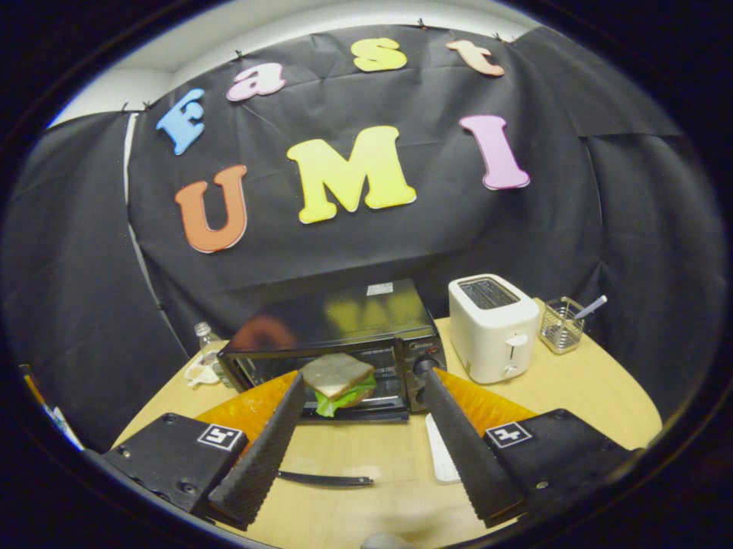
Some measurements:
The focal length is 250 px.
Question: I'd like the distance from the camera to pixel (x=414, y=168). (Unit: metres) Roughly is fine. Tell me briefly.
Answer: 0.68 metres.

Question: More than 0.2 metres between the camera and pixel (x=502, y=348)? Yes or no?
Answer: Yes

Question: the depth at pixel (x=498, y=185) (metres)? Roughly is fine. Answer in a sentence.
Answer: I'd say 0.65 metres.

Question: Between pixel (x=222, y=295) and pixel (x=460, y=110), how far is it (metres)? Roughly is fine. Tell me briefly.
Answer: Around 1.14 metres, point to point.

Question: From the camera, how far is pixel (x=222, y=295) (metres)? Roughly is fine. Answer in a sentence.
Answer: I'd estimate 0.82 metres.

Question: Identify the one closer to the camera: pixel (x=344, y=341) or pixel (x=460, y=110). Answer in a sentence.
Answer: Pixel (x=344, y=341) is nearer the lens.

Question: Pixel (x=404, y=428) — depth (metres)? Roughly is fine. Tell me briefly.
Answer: Around 0.33 metres.

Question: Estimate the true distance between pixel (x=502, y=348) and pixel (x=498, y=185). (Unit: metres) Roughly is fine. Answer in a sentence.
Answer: My estimate is 0.58 metres.

